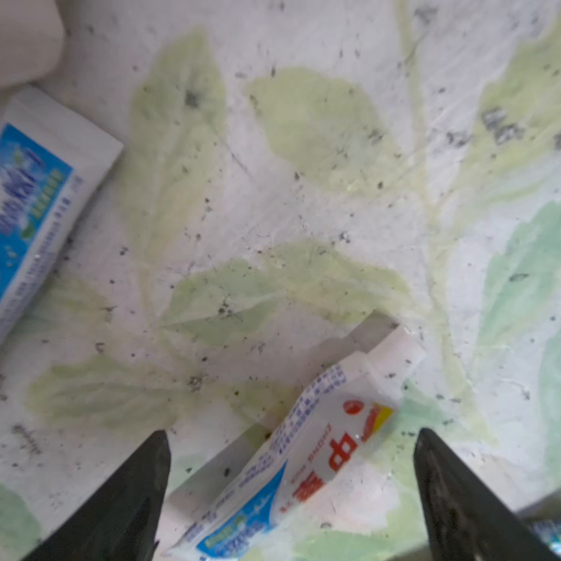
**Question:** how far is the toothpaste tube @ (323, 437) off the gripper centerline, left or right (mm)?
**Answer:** Right: 8 millimetres.

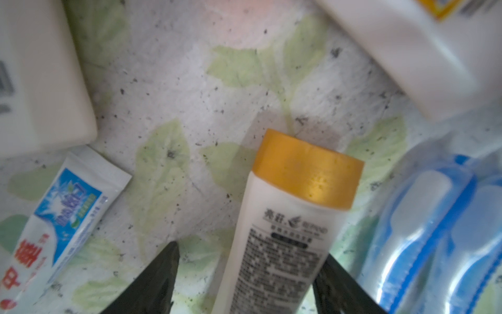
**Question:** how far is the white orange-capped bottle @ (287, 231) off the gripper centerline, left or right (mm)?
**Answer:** Right: 15 millimetres.

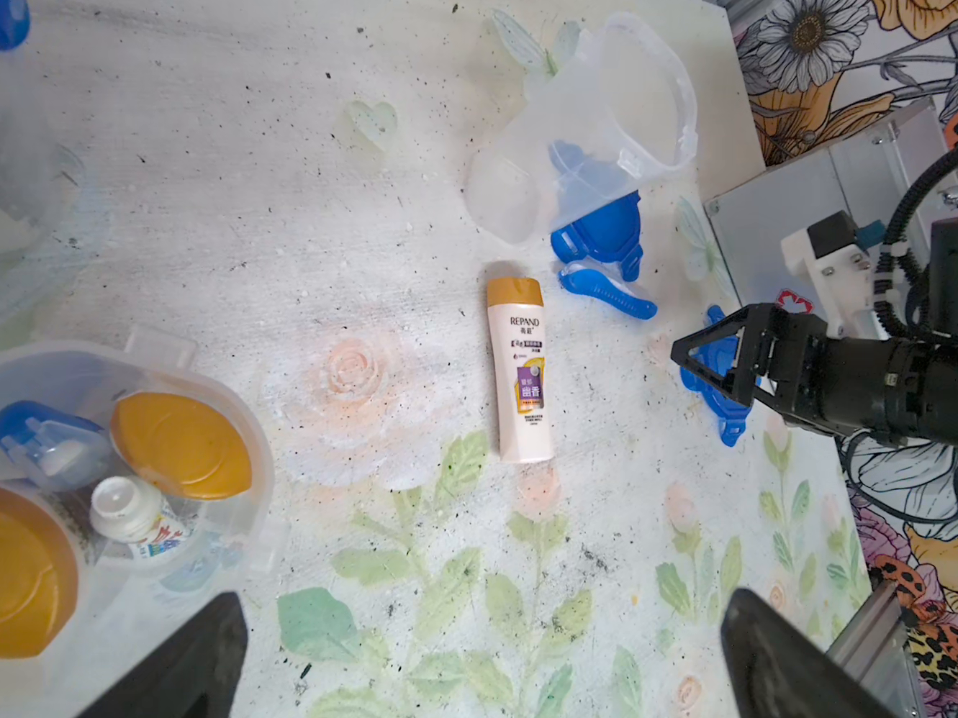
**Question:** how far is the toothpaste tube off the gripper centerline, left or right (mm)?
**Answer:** Left: 108 millimetres.

